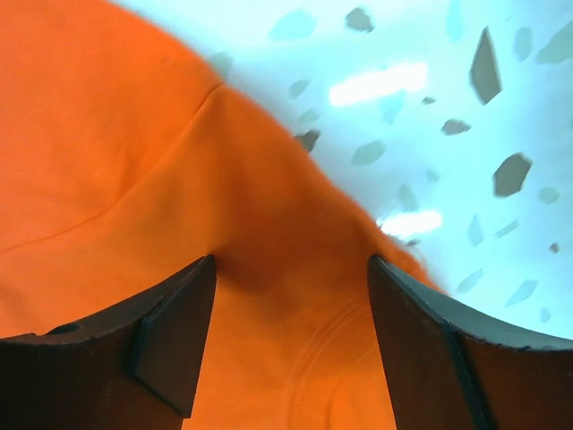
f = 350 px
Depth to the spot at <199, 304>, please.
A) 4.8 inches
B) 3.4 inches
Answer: A)
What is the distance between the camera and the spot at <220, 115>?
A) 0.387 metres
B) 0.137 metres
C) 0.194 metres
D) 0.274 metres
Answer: B)
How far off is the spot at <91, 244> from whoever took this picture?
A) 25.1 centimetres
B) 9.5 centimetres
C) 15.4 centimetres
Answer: C)
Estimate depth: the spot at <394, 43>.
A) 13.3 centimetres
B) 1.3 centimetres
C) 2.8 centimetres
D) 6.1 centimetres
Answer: A)
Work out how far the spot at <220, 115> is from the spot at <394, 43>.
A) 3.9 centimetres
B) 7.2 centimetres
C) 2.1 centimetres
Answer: B)
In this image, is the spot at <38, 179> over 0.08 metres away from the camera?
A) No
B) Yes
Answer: B)
